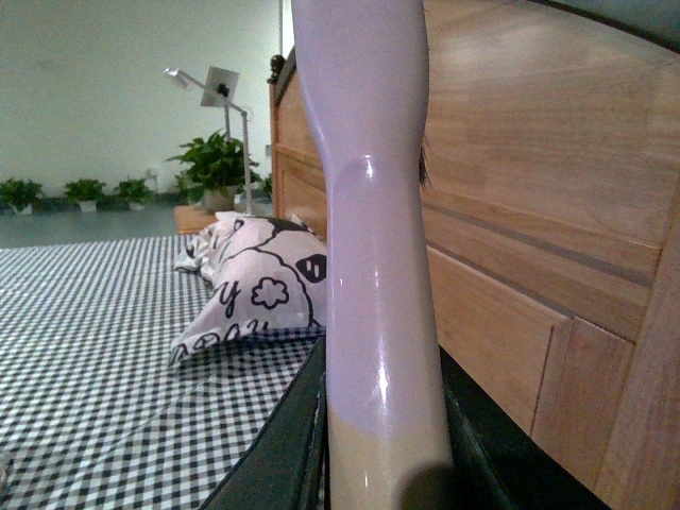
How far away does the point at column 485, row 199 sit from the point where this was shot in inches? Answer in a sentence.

Measured from the camera, the point at column 485, row 199 is 21.7 inches away.

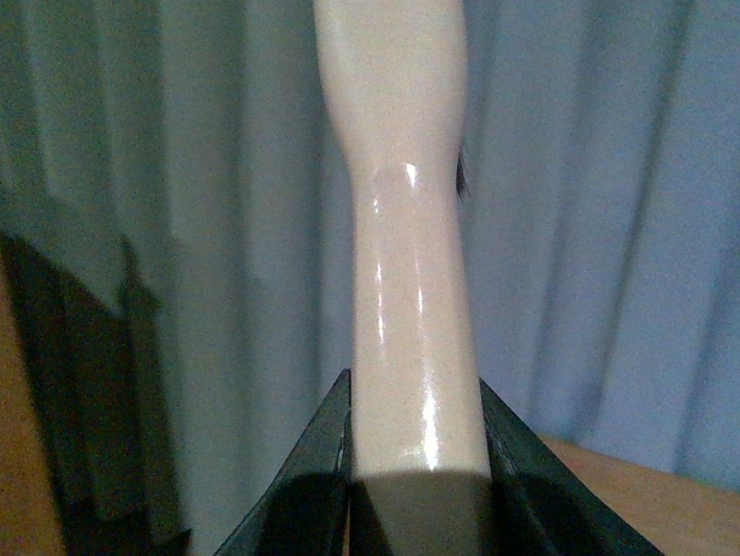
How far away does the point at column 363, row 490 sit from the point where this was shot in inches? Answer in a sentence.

Measured from the camera, the point at column 363, row 490 is 3.0 inches away.

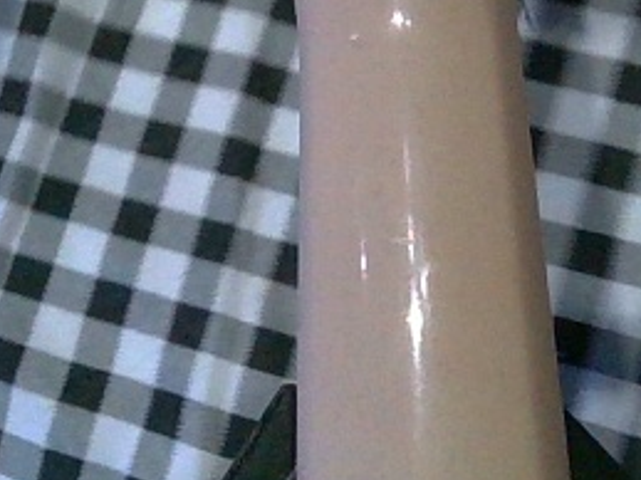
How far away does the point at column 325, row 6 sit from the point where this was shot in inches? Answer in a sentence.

Measured from the camera, the point at column 325, row 6 is 4.0 inches away.

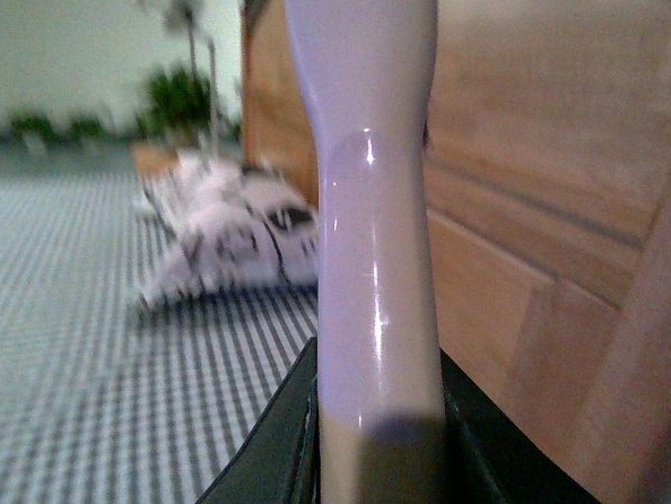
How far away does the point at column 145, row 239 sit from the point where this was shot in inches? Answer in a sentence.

Measured from the camera, the point at column 145, row 239 is 40.4 inches away.

